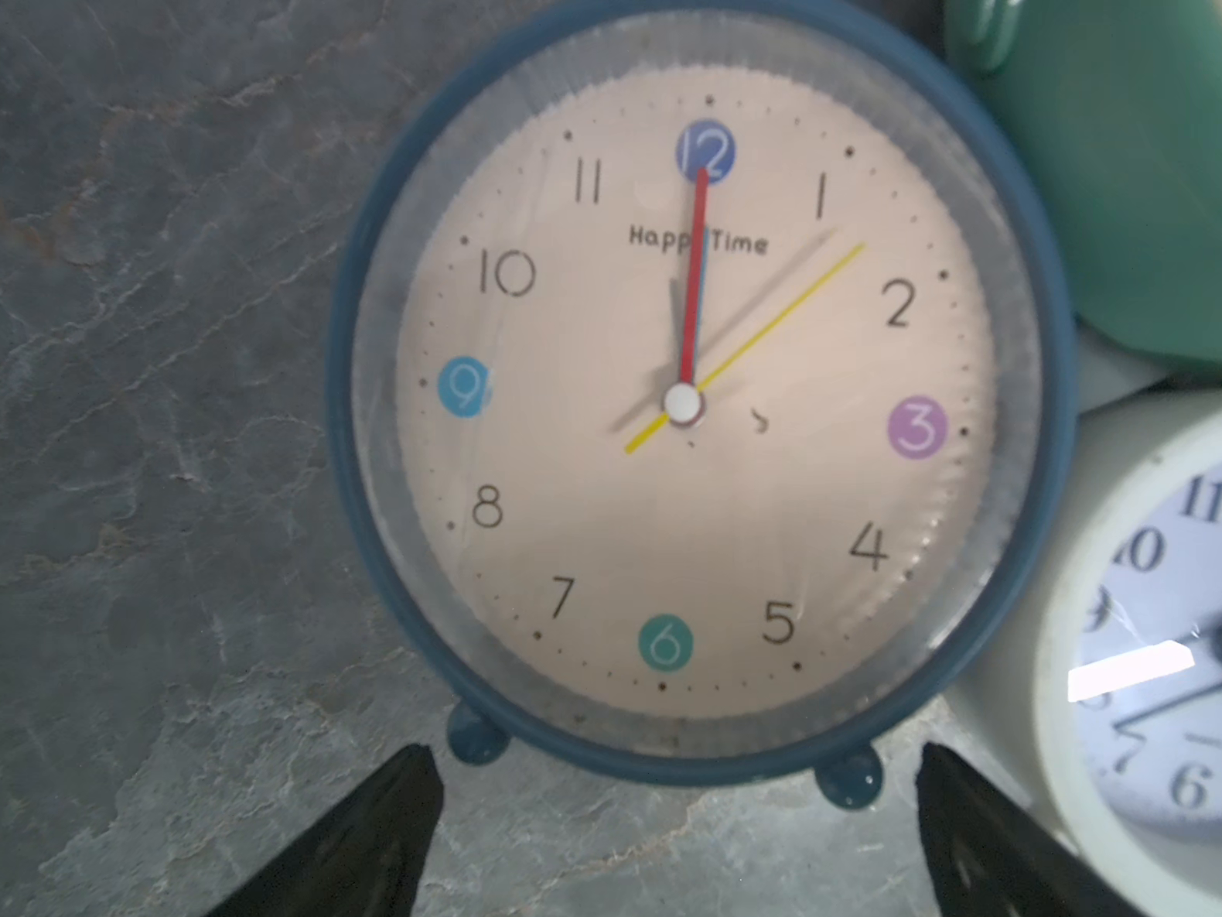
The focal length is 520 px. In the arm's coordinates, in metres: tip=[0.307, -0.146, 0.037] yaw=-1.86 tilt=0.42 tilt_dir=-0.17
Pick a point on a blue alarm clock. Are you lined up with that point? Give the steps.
Blue alarm clock: pixel (701, 346)
Where the gripper would land: (678, 763)
Gap right in the picture ≈ 0.005 m
Gap up in the picture ≈ 0.072 m
Picture right, in the arm's axes = (cos(yaw), sin(yaw)) = (cos(-1.86), sin(-1.86)) = (-0.285, -0.958)
Picture up, in the arm's axes = (-sin(yaw), cos(yaw)) = (0.958, -0.285)
Move = gap right × picture right + gap up × picture up = 0.005 × (-0.285, -0.958) + 0.072 × (0.958, -0.285) = (0.068, -0.025) m
New position = tip + move = (0.307, -0.146) + (0.068, -0.025) = (0.375, -0.171) m
Distance to move = √(0.068² + (-0.025)²) = 0.072 m
Lined up (within 0.02 m)? 0.072 ≥ 0.02, so no
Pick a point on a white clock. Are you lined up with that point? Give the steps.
White clock: pixel (1190, 691)
Where the gripper would land: (678, 763)
Gap right in the picture ≈ 0.091 m
Gap up in the picture ≈ 0.014 m
Picture right, in the arm's axes = (cos(yaw), sin(yaw)) = (cos(-1.86), sin(-1.86)) = (-0.285, -0.958)
Picture up, in the arm's axes = (-sin(yaw), cos(yaw)) = (0.958, -0.285)
Move = gap right × picture right + gap up × picture up = 0.091 × (-0.285, -0.958) + 0.014 × (0.958, -0.285) = (-0.013, -0.091) m
New position = tip + move = (0.307, -0.146) + (-0.013, -0.091) = (0.294, -0.237) m
Distance to move = √((-0.013)² + (-0.091)²) = 0.092 m
Lined up (within 0.02 m)? 0.092 ≥ 0.02, so no
